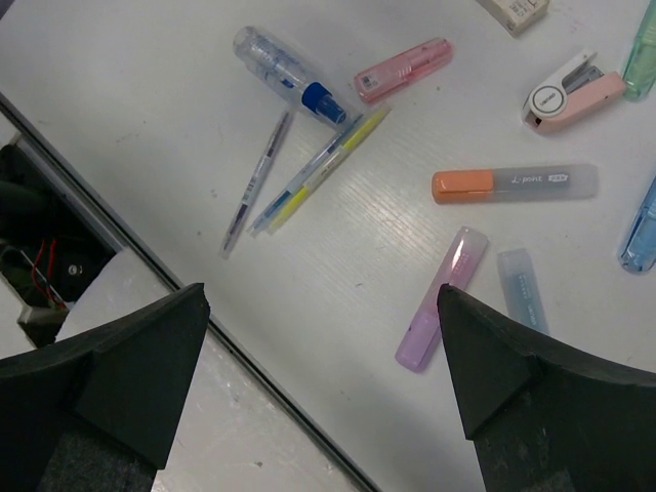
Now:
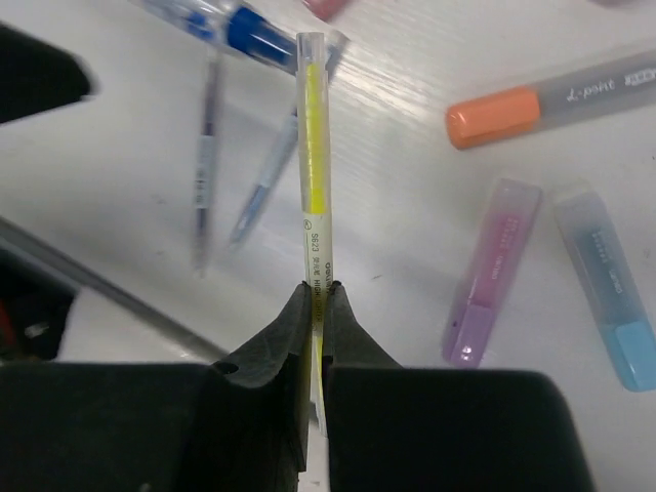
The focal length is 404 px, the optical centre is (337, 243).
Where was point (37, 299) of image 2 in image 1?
[84, 248]
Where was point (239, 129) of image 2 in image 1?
[290, 158]
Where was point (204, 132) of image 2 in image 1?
[266, 153]
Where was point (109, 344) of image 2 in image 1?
[125, 298]
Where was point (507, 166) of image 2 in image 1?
[468, 220]
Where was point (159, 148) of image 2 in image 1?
[228, 158]
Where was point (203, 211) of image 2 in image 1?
[244, 207]
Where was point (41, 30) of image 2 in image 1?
[178, 69]
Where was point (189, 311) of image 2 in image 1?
hidden
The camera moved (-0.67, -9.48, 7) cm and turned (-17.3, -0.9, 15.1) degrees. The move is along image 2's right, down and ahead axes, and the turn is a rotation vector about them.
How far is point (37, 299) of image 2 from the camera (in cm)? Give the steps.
Same point in image 1: (84, 248)
Lens distortion: small
With the camera's turn undone = (84, 248) rotated by (17.3, 0.9, -15.1) degrees = (82, 192)
Parallax in y = 192 − 299 = -107 px
Pixels from centre = 192 − 243 = -51 px
Depth = (focal length × move down − pixels from centre × move ahead) ÷ parallax = (404 × (-9.48) − (-51) × 7) ÷ (-107) = (-3829.92 − (-357)) ÷ (-107) = -3472.92 ÷ (-107) = 32.5 cm
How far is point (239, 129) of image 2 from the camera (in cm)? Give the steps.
Same point in image 1: (290, 158)
Lens distortion: small
With the camera's turn undone = (290, 158) rotated by (17.3, 0.9, -15.1) degrees = (251, 36)
Parallax in y = 36 − 129 = -93 px
Pixels from centre = 36 − 243 = -207 px
Depth = (focal length × move down − pixels from centre × move ahead) ÷ parallax = (404 × (-9.48) − (-207) × 7) ÷ (-93) = (-3829.92 − (-1449)) ÷ (-93) = -2380.92 ÷ (-93) = 25.6 cm
